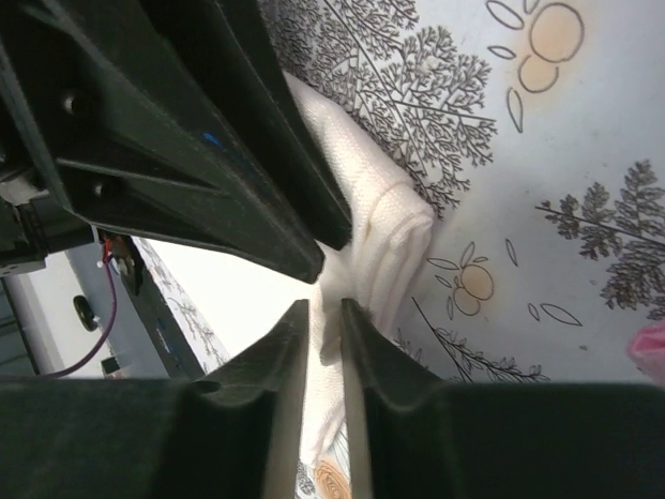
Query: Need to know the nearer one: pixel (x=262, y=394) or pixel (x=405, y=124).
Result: pixel (x=262, y=394)
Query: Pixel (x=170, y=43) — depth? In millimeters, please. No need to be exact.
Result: 99
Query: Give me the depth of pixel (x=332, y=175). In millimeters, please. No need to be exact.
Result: 128
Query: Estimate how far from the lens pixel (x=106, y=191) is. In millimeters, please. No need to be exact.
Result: 132
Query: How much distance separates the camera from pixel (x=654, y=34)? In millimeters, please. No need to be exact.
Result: 71
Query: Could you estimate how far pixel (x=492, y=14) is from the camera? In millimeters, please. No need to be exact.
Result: 90
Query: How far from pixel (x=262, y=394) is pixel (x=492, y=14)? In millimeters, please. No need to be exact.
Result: 89
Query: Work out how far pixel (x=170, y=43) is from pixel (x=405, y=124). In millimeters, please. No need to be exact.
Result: 62
